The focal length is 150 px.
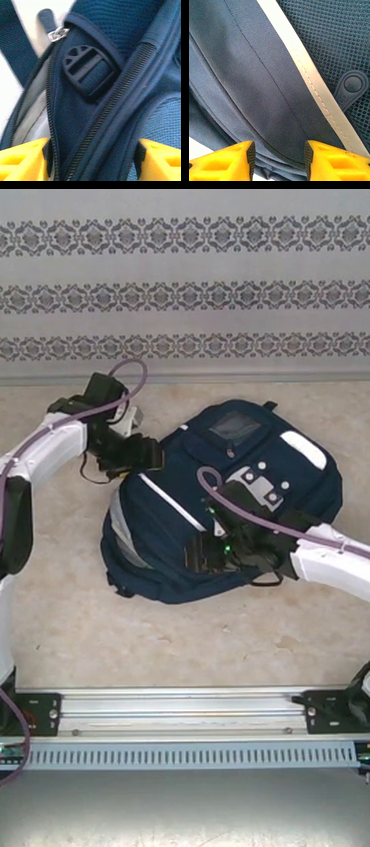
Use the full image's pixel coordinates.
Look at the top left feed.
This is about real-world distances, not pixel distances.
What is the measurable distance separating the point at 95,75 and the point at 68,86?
0.020m

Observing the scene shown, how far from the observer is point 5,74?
124mm

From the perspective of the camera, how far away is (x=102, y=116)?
7.9cm

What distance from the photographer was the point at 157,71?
0.287 feet

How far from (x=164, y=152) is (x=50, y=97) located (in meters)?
0.073

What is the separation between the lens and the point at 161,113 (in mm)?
94

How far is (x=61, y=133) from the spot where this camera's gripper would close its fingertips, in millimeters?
24

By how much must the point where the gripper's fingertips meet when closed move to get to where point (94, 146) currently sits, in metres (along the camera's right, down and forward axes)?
(-0.001, -0.007, -0.018)

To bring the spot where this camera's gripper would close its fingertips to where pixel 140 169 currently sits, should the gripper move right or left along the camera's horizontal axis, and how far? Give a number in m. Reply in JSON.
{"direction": "right", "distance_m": 0.027}

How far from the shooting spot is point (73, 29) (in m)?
0.108

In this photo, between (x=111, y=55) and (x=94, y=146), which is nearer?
(x=94, y=146)

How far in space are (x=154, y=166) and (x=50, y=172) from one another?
63mm

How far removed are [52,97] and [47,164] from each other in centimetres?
4.0

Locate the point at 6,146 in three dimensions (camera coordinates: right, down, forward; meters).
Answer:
(-0.058, 0.038, 0.102)

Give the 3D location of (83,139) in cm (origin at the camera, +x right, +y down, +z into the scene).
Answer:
(-0.3, 2.6, 7.7)

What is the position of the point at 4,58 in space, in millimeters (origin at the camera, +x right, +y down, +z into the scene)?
(-71, -26, 122)

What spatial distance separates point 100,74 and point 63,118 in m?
0.039

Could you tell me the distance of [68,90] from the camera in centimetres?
10.3

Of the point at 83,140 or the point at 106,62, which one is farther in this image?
the point at 106,62

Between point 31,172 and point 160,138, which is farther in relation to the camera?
point 160,138

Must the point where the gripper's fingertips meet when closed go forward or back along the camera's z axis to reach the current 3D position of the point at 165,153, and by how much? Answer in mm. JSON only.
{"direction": "back", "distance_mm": 23}

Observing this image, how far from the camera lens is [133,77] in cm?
9.1

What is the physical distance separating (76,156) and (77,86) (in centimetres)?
4.3

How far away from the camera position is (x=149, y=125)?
0.297 feet

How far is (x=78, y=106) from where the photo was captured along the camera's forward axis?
0.338 ft
